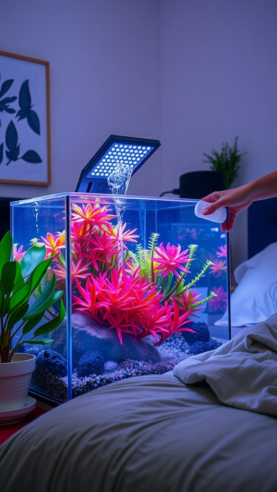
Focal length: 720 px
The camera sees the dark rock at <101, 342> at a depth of 4.1 ft.
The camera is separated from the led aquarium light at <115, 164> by 4.5 ft.
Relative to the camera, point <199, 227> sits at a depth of 4.6 ft.
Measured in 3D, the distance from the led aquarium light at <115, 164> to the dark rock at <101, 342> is 1.2 ft.
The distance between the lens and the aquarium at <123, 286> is 4.2 ft.
